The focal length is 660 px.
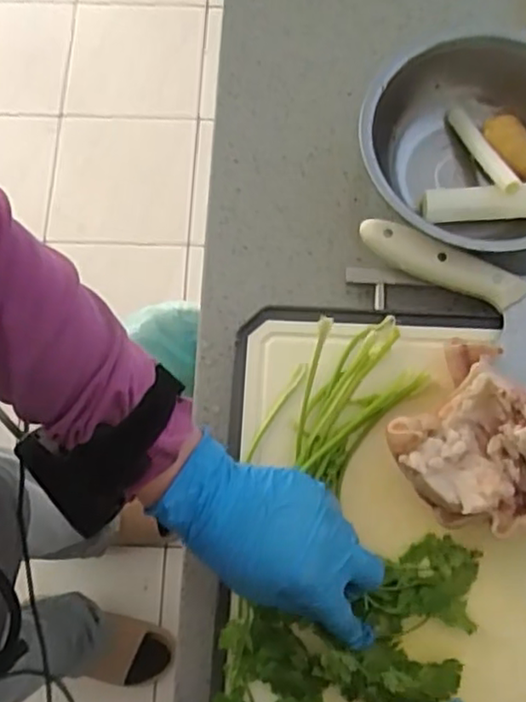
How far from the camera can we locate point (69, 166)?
168.6 centimetres

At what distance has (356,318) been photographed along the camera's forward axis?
49.6 centimetres

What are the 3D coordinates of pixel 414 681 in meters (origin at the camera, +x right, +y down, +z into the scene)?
(0.095, 0.207, 0.407)

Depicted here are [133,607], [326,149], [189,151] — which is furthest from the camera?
[189,151]

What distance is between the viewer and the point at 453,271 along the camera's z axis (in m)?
0.486

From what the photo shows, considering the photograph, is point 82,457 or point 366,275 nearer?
point 82,457

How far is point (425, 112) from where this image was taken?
547 millimetres

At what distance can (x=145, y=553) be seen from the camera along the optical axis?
1217 mm

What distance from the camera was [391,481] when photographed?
461mm

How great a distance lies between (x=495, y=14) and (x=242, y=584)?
0.537m

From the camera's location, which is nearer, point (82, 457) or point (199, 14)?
point (82, 457)

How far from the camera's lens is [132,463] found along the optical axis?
15.37 inches

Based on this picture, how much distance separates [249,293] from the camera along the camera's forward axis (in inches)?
20.81

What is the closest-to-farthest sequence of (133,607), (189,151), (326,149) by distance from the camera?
(326,149) < (133,607) < (189,151)

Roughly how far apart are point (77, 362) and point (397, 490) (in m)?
0.245

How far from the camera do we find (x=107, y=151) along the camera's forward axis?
165.9 cm

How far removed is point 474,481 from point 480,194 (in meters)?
0.239

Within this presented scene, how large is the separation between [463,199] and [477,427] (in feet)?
0.647

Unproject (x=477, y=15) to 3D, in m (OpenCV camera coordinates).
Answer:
(0.197, -0.306, 0.608)

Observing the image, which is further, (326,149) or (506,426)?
(326,149)

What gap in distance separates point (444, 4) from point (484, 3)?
0.039 meters

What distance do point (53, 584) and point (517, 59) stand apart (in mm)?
1079

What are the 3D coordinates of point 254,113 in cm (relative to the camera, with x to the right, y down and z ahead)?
(-0.8, -20.8, 59.1)
